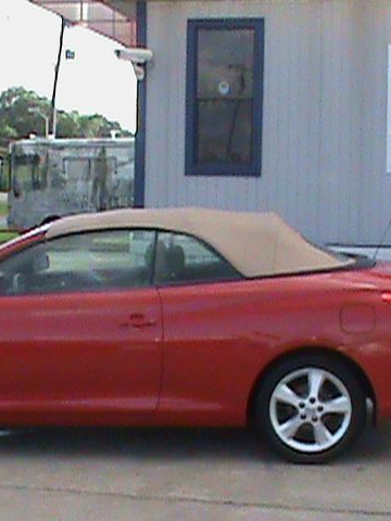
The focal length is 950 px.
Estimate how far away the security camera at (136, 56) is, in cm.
986.7
